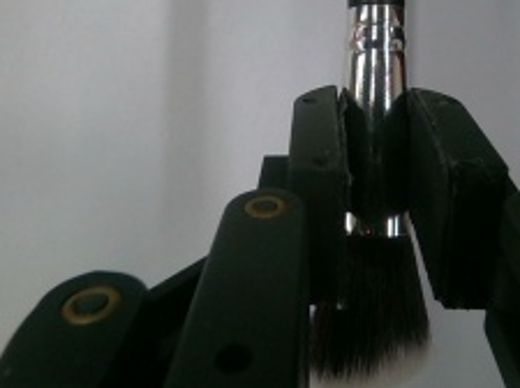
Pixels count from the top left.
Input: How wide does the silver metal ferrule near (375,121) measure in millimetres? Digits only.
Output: 11
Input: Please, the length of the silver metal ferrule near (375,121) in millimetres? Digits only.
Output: 43
